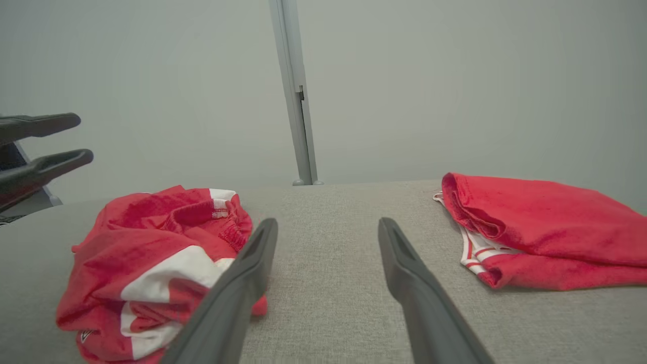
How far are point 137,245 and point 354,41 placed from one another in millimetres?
593

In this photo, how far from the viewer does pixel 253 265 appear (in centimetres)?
7.9

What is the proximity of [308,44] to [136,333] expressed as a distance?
625 mm

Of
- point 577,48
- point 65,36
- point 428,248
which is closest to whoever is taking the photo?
point 428,248

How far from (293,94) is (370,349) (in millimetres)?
628

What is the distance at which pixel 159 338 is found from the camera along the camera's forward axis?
0.174 m

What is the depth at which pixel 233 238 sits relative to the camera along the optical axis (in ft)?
0.765

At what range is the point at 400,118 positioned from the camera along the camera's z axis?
2.084 ft

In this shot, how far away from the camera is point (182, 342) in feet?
0.186

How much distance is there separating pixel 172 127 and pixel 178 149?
0.068 metres

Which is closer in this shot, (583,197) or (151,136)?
(583,197)

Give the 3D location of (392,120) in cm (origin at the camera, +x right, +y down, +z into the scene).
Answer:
(18.0, -21.0, 64.0)

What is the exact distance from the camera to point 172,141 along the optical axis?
757 millimetres

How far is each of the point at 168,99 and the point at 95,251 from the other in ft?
2.136

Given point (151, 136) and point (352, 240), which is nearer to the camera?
point (352, 240)

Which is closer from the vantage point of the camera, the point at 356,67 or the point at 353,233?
the point at 353,233

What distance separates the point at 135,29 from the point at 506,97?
93.0 centimetres

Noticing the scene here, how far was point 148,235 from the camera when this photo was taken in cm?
19.3

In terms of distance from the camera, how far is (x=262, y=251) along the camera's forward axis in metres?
0.085

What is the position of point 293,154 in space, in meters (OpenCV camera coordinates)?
(-0.083, -0.141, 0.736)

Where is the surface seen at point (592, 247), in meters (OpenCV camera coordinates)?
(0.229, 0.038, 0.201)

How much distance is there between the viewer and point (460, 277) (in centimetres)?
21.3

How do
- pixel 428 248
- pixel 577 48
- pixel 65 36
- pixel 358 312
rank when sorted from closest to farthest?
1. pixel 358 312
2. pixel 428 248
3. pixel 577 48
4. pixel 65 36
